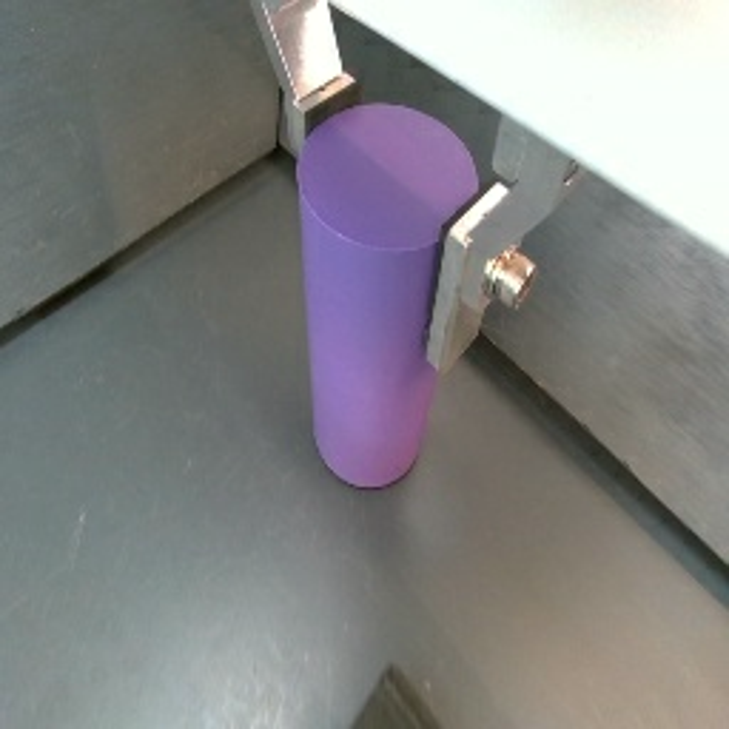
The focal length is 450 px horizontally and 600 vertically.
### delta depth the spot at pixel 101,368 vs the spot at pixel 303,177, in m?
0.084 meters.

### For this image, is the spot at pixel 212,664 less than 0.3 meters away from the camera? Yes or no?
Yes.

### What's the 3D distance the spot at pixel 101,368 to the spot at pixel 212,664, in m?
0.119 meters.

### So which is further, the spot at pixel 431,326 or the spot at pixel 246,411?
The spot at pixel 246,411.

### I want to know how far the spot at pixel 607,516 is from the camera. In m, please.
0.191 meters.

### distance from camera to the spot at pixel 434,149, in m?
0.136 meters.

